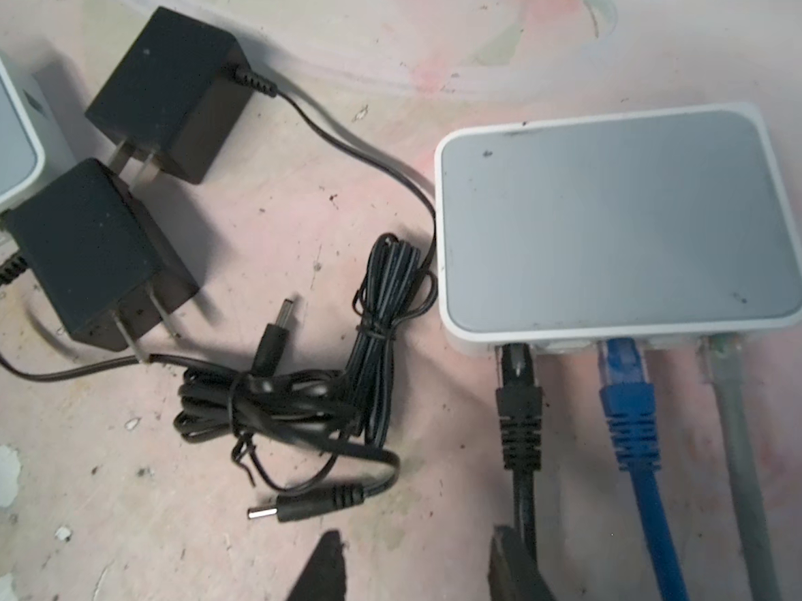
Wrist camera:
Input: Estimate the left/right move needed to align the gripper with the white switch near [624, 230]. Use inches. Leave out the unit. Count right as positive.
Output: 2.7
Input: In this wrist-cam shot, should you move up or down to point straight at the white switch near [624, 230]?
Output: up
Input: What distance along the pointing axis separates the jaws from the white switch near [624, 230]? Use inches. Leave out the unit.
Output: 2.9
